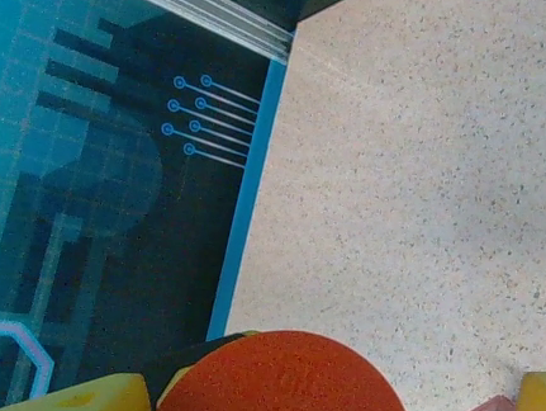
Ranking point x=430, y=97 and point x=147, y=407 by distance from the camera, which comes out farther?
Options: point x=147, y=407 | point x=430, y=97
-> point x=430, y=97
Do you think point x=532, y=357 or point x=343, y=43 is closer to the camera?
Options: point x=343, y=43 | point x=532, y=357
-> point x=532, y=357
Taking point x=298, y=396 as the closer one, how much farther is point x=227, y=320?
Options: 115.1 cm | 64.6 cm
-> 64.6 cm
